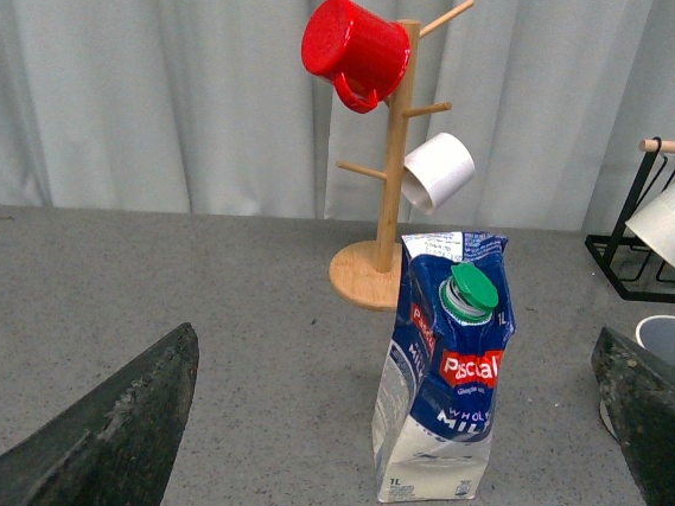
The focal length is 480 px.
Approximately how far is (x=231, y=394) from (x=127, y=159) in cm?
39.3

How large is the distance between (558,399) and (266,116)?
0.472 meters

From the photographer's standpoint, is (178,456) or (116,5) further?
(116,5)

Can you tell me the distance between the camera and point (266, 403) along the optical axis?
42.3 cm

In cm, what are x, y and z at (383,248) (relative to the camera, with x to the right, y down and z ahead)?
(5.5, -0.6, 55.7)

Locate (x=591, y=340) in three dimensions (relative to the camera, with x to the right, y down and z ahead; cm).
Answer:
(27.9, 9.7, 51.2)

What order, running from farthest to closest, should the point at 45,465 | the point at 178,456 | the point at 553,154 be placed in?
the point at 553,154, the point at 178,456, the point at 45,465

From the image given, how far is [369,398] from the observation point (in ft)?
1.423

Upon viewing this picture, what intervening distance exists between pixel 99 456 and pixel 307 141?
23.57 inches

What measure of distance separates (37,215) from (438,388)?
64.3cm

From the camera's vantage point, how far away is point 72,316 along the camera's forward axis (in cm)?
50.5

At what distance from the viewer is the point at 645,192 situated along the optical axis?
1.892ft

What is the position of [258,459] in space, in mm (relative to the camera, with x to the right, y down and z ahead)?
(-63, 165, 378)

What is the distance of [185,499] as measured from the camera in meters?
0.348

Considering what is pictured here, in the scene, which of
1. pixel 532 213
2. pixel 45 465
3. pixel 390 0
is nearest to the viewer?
pixel 45 465

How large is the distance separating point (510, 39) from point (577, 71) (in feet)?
0.316

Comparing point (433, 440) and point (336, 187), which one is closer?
point (433, 440)

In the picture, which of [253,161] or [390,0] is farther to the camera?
[253,161]

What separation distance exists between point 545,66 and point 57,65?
60.4 centimetres

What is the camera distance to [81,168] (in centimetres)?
66.5

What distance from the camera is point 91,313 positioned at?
0.512 m

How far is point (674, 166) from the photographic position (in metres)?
0.566

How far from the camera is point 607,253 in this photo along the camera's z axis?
2.013 feet
